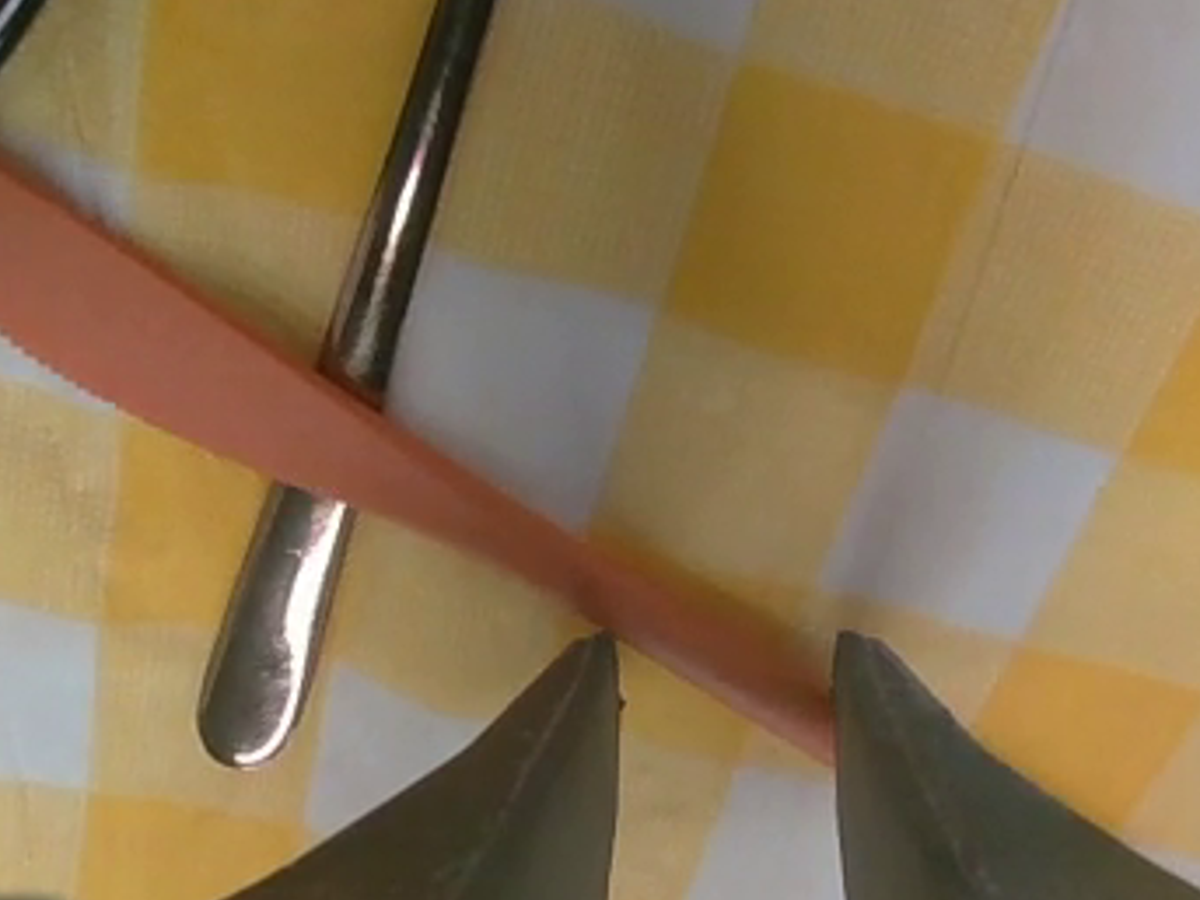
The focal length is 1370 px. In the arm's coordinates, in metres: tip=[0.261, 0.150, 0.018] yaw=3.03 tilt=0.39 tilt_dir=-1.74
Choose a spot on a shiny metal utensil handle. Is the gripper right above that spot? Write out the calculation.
Shiny metal utensil handle: at (278, 618)
Where the gripper would land: (722, 653)
Error right in the image ≈ -0.048 m
Error up in the image ≈ 0.006 m
Image right, in the arm's axes = (cos(yaw), sin(yaw)) = (cos(3.03), sin(3.03)) = (-0.994, 0.111)
Image up, in the arm's axes = (-sin(yaw), cos(yaw)) = (-0.111, -0.994)
Move = error right × image right + error up × image up = -0.048 × (-0.994, 0.111) + 0.006 × (-0.111, -0.994) = (0.047, -0.011) m
New position = tip + move = (0.261, 0.150) + (0.047, -0.011) = (0.308, 0.139) m
Length of the move = √(0.047² + (-0.011)²) = 0.048 m
Lined up (within 0.02 m)? 0.048 ≥ 0.02, so no
